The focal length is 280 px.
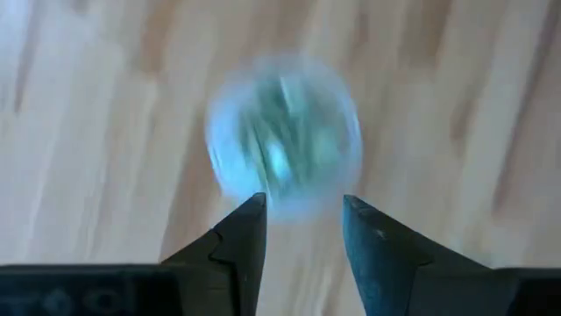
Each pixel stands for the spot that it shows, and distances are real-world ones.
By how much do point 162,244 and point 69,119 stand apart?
0.515ft

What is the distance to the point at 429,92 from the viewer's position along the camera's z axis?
0.939ft

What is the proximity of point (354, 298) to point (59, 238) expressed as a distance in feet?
1.00

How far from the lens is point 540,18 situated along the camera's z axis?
28.7 centimetres

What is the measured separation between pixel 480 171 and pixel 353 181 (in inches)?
5.14

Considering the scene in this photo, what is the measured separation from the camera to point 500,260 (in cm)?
28.5

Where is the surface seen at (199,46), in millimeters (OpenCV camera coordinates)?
(-84, -115, 286)

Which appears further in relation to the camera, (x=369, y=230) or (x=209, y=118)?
(x=209, y=118)

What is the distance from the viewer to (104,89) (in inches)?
11.20

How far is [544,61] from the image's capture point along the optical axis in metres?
0.29

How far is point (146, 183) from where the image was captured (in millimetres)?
284

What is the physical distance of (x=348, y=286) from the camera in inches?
11.16

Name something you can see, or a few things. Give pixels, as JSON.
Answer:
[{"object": "cup", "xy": [282, 136]}]

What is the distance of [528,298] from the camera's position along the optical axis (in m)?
0.04

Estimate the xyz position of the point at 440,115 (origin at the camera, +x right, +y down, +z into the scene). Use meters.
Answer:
(0.160, -0.046, 0.286)

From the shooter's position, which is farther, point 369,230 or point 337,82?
point 337,82

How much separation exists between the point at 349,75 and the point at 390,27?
0.214 ft
